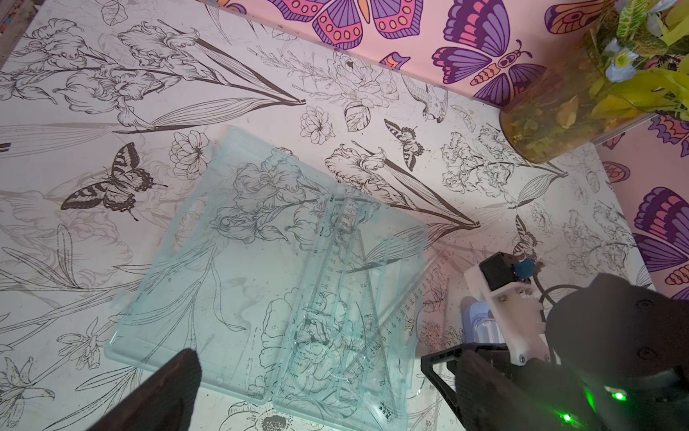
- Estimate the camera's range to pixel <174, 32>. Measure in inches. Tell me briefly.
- About 14.3 inches.
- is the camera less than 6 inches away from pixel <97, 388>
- nope
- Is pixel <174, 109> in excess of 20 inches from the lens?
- nope
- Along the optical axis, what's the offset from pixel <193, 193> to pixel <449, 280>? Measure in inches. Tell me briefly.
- By about 3.7 inches.
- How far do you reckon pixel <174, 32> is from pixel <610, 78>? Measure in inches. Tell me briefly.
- Around 25.5 inches, point to point.
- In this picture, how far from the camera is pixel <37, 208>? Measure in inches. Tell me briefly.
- Its depth is about 9.3 inches.
